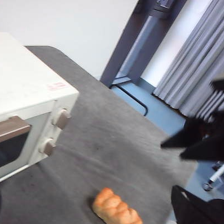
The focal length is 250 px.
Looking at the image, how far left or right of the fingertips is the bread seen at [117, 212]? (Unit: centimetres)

6 cm to the right

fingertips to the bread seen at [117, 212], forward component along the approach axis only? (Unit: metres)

0.32 m

